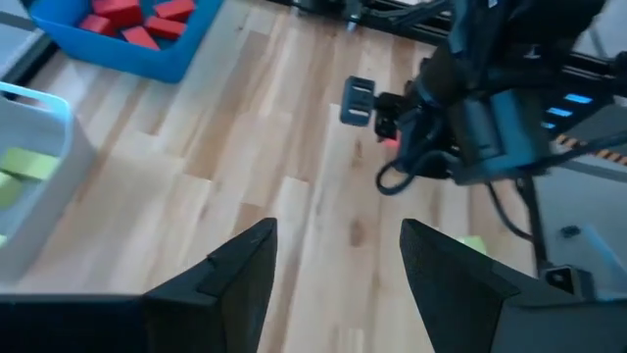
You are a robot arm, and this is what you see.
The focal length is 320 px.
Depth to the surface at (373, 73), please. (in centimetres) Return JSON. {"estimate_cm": 54.0}
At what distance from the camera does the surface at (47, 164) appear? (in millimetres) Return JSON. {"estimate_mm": 362}
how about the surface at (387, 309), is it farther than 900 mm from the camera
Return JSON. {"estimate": false}
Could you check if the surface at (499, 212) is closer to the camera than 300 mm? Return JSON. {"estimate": false}
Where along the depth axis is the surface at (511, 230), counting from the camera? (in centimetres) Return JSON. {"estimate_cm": 44.4}
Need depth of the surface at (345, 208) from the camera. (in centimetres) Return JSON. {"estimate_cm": 41.9}
